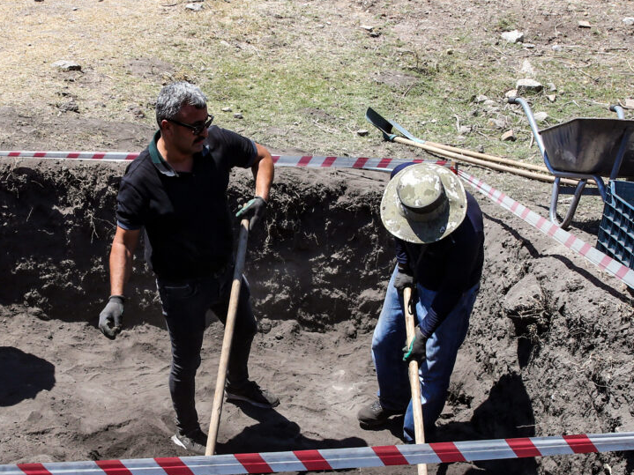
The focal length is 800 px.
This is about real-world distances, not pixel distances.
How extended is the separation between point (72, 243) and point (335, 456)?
368cm

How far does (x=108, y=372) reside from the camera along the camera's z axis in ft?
19.9

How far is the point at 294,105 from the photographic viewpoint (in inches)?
335

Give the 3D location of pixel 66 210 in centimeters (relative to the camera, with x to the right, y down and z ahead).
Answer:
(-207, -22, 638)

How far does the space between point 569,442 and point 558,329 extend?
5.34 feet

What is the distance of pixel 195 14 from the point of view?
11333 mm

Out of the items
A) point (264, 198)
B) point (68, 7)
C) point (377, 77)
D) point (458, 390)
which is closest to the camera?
point (264, 198)

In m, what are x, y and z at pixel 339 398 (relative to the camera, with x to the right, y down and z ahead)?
(0.14, 1.20, 6.06)

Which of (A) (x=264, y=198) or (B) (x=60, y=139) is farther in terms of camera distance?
(B) (x=60, y=139)

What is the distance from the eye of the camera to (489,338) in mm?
5906

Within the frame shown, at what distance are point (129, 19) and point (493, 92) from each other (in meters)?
5.12

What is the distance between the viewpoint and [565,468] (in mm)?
4904

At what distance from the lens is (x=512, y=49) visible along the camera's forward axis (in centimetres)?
1059

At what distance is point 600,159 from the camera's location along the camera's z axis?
19.2 ft

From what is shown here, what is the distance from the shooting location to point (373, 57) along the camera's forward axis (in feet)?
33.3

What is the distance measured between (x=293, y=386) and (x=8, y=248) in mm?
2619

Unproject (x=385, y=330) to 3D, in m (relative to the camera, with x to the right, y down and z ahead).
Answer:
(0.41, 0.58, 5.16)

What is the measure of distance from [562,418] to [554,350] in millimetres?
416

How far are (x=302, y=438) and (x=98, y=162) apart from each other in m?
2.73

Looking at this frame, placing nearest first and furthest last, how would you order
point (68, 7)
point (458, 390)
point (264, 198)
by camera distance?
point (264, 198), point (458, 390), point (68, 7)

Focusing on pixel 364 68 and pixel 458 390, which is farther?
pixel 364 68

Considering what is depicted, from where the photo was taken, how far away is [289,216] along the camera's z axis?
6448 millimetres
